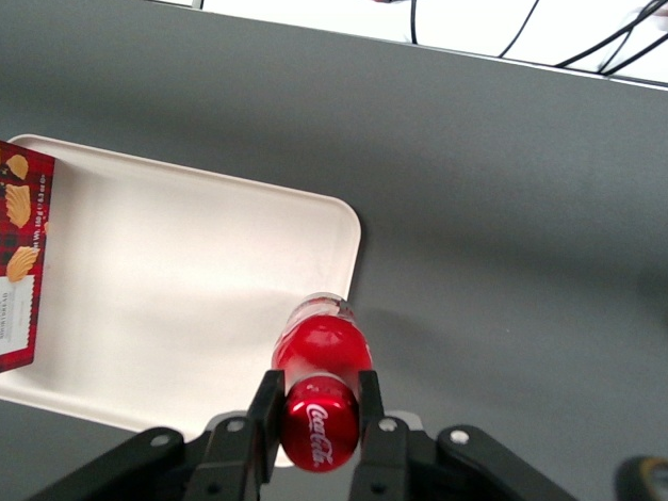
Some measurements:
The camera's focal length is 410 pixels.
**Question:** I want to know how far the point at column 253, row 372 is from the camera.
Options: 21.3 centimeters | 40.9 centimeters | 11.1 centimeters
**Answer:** 40.9 centimeters

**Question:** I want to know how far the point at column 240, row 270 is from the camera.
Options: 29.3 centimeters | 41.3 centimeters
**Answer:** 41.3 centimeters

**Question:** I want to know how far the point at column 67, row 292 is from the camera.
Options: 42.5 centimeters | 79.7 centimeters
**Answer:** 42.5 centimeters

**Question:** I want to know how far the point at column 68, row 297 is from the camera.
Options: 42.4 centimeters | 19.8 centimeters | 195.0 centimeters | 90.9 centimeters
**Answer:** 42.4 centimeters

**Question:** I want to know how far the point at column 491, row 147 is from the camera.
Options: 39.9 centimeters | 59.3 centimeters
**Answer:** 39.9 centimeters

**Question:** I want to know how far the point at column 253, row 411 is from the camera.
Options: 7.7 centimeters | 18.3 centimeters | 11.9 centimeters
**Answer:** 11.9 centimeters

